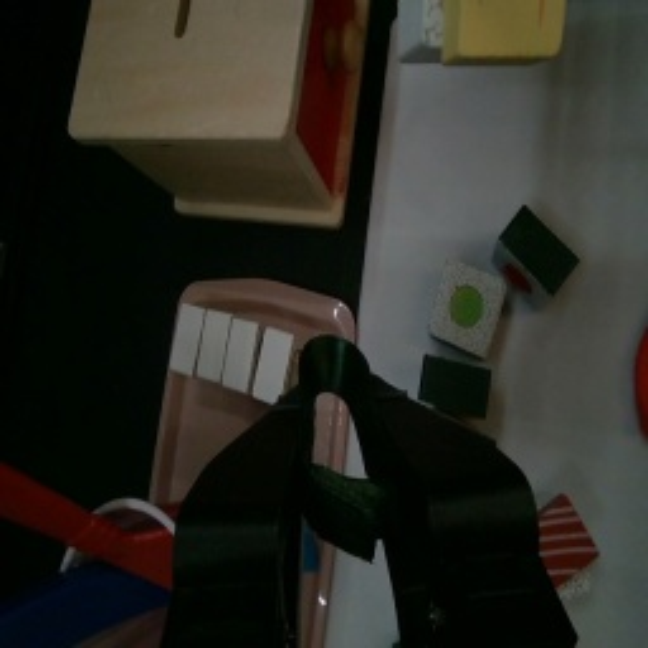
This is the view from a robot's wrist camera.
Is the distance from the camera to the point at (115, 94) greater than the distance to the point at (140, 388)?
no
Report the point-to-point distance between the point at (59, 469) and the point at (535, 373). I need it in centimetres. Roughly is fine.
37
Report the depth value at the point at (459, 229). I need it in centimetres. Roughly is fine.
25
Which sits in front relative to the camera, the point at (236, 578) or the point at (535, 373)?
point at (236, 578)
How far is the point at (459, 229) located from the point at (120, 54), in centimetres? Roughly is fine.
22
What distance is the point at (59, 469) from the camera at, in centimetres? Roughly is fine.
34
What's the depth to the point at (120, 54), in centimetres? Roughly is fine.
23
